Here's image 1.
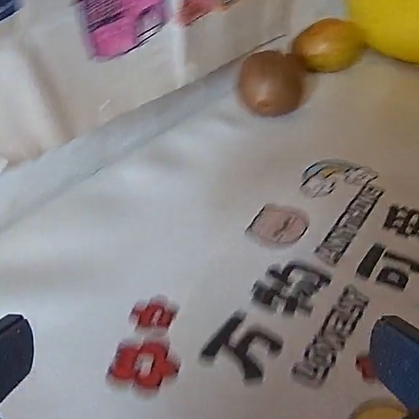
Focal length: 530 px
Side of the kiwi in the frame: right.
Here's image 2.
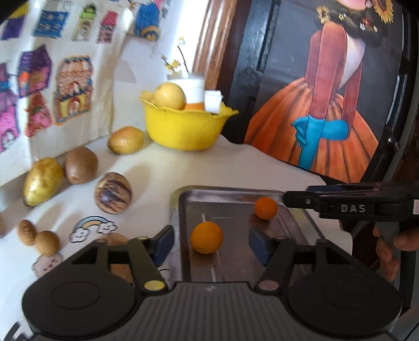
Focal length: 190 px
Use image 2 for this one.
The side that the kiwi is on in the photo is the left.
